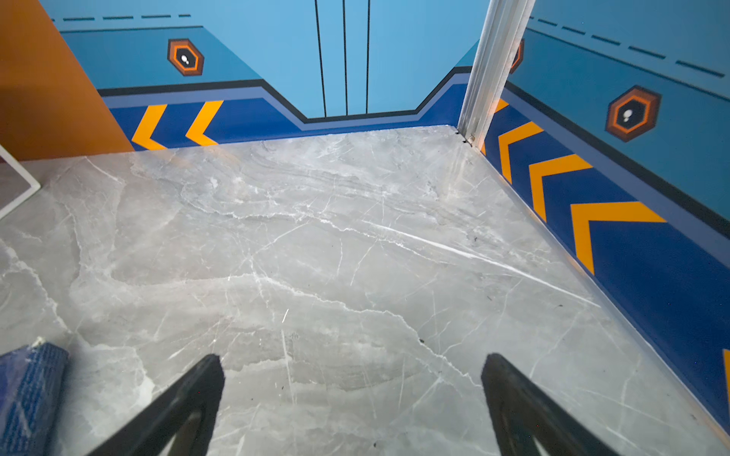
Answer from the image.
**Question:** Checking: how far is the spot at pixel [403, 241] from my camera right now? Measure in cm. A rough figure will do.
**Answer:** 28cm

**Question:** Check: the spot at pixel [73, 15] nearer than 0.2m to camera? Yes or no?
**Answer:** no

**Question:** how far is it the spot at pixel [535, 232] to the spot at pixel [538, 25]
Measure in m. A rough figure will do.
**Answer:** 0.26m

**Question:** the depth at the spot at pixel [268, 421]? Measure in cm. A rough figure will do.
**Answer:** 17cm

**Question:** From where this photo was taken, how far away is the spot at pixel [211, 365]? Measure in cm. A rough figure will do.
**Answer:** 9cm

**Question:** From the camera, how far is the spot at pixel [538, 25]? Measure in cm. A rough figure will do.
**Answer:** 34cm

